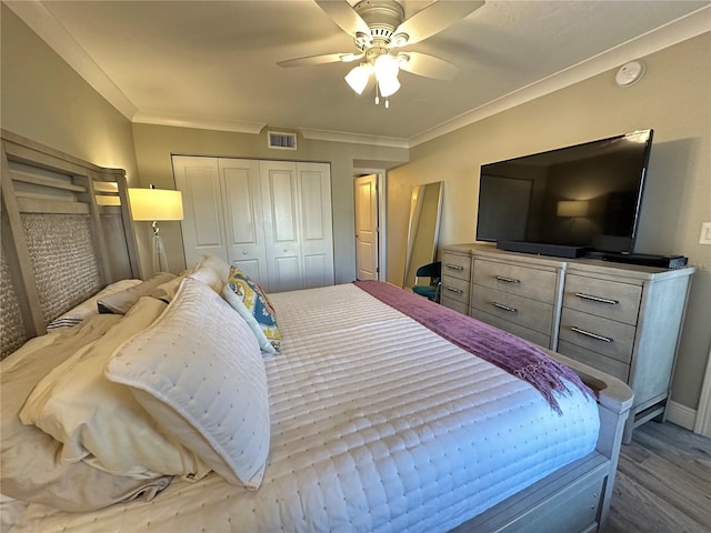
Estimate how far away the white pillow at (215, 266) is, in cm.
177.1
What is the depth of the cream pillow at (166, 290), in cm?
130.1
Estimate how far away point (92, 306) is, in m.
1.195
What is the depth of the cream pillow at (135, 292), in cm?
128.7
